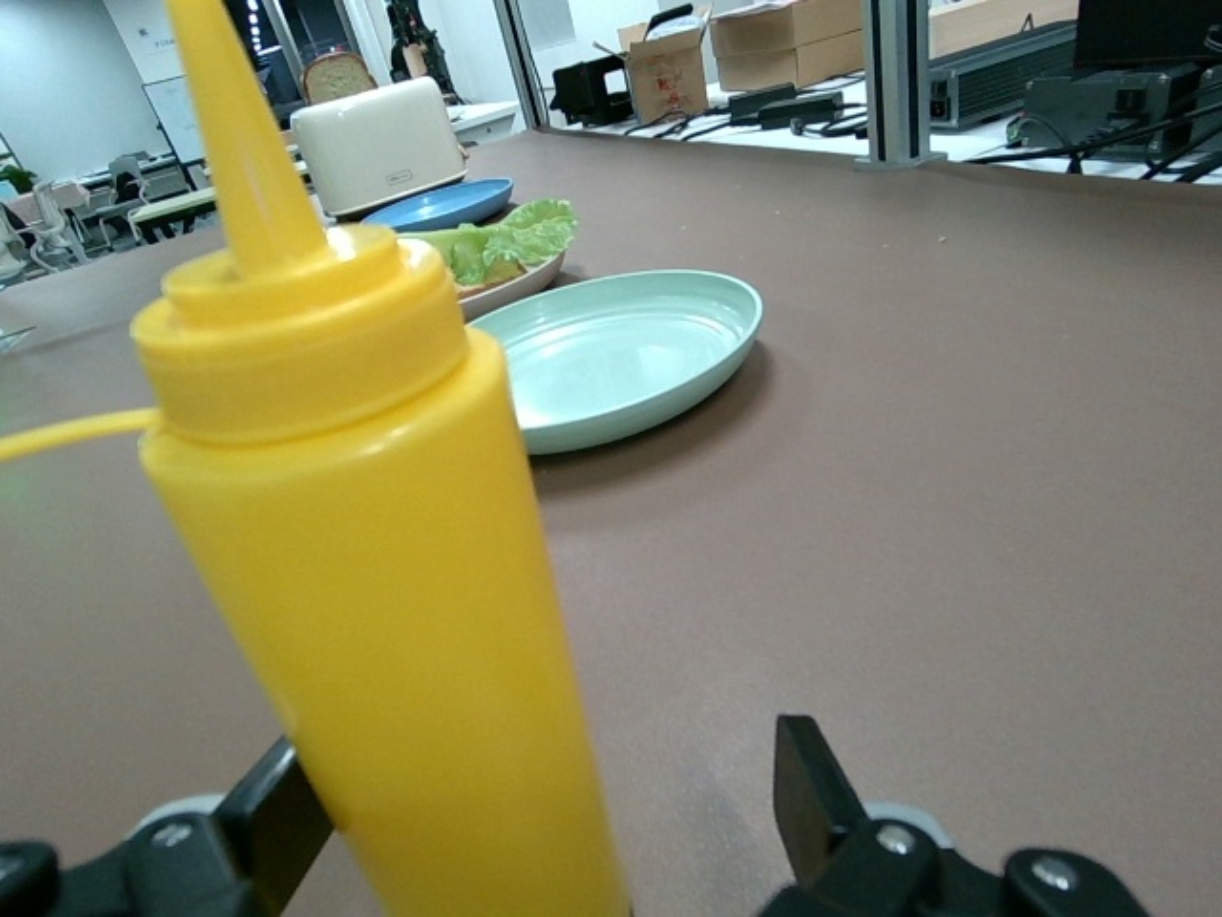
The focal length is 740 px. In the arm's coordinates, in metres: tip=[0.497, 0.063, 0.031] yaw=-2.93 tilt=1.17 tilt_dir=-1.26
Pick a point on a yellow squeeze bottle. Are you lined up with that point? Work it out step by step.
Yellow squeeze bottle: pixel (384, 575)
Going straight down, the gripper lands at: (606, 827)
Offset right in the picture ≈ 0.003 m
Offset up in the picture ≈ -0.046 m, ignoring height (the point only appears above the landing spot because of the viewpoint)
Picture right, in the arm's axes = (cos(yaw), sin(yaw)) = (cos(-2.93), sin(-2.93)) = (-0.978, -0.210)
Picture up, in the arm's axes = (-sin(yaw), cos(yaw)) = (0.210, -0.978)
Move = offset right × picture right + offset up × picture up = 0.003 × (-0.978, -0.210) + (-0.046) × (0.210, -0.978) = (-0.013, 0.044) m
New position = tip + move = (0.497, 0.063) + (-0.013, 0.044) = (0.484, 0.107) m
Length of the move = √((-0.013)² + 0.044²) = 0.046 m
Lined up (within 0.02 m)? 0.046 ≥ 0.02, so no
